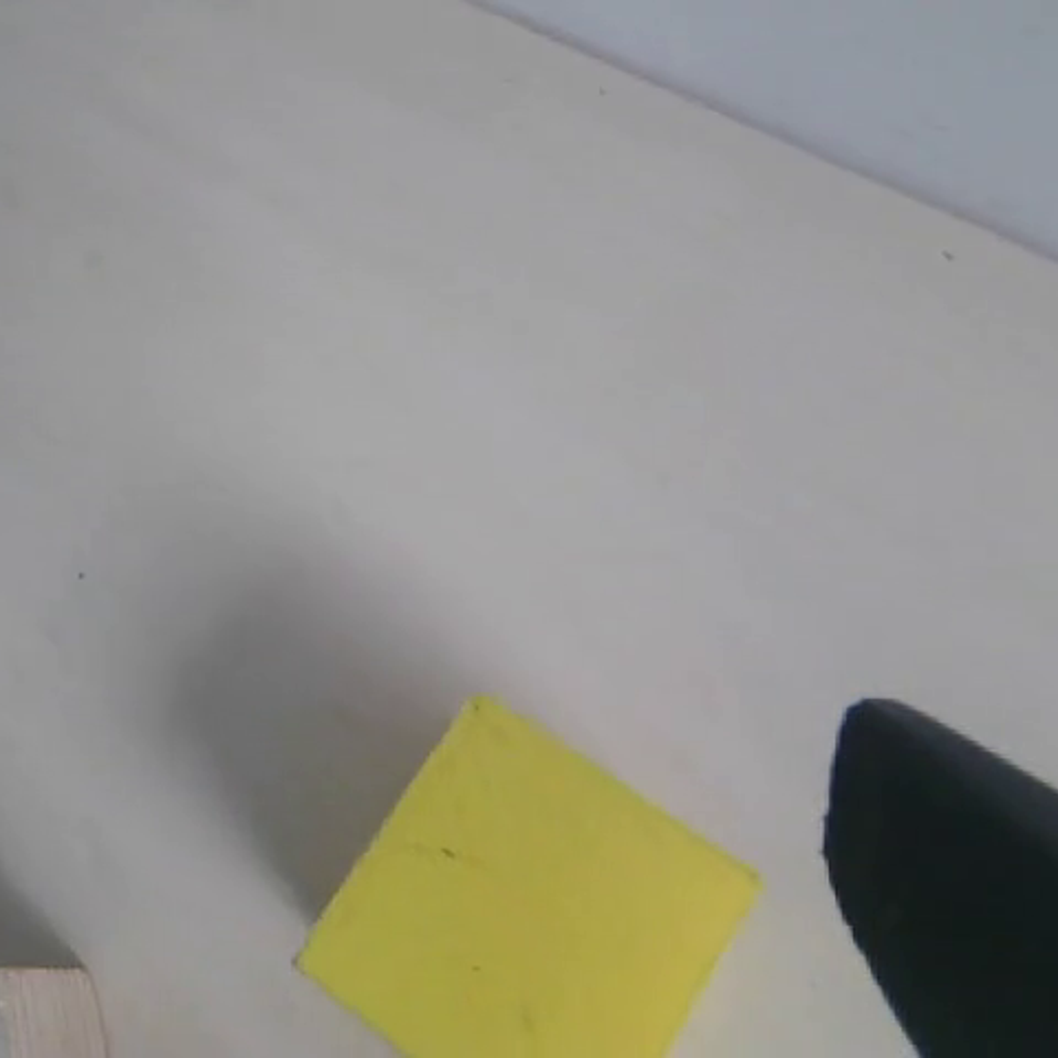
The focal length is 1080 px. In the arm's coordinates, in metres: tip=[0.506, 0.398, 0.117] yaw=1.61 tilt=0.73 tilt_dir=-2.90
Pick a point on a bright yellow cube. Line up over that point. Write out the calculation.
Bright yellow cube: pixel (532, 913)
Going straight down, the gripper lands at: (463, 831)
Offset right in the picture ≈ 0.012 m
Offset up in the picture ≈ -0.014 m
Picture right, in the arm's axes = (cos(yaw), sin(yaw)) = (cos(1.61), sin(1.61)) = (-0.039, 0.999)
Picture up, in the arm's axes = (-sin(yaw), cos(yaw)) = (-0.999, -0.039)
Move = offset right × picture right + offset up × picture up = 0.012 × (-0.039, 0.999) + (-0.014) × (-0.999, -0.039) = (0.014, 0.013) m
Goal = tip + move = (0.506, 0.398) + (0.014, 0.013) = (0.520, 0.411) m
Distance to move = √(0.014² + 0.013²) = 0.019 m
Lined up before the move (within 0.02 m)? 0.019 < 0.02, so yes
